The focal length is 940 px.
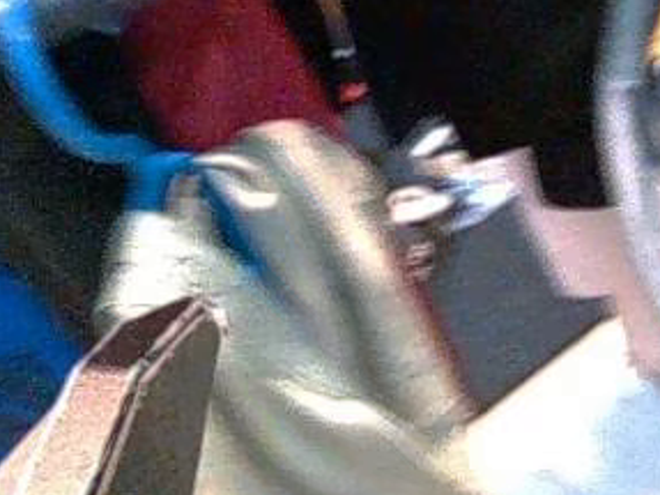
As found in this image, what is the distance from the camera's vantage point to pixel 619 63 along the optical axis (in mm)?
277

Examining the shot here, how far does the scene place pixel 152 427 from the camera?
3.55 inches

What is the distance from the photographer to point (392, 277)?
31.2 centimetres

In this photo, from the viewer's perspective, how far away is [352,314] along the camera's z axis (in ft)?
0.975

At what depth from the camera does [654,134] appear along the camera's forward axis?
26.5 cm

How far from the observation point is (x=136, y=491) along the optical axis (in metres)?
0.085

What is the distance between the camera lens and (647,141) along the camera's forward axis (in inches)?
10.44

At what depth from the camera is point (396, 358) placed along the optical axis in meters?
0.302
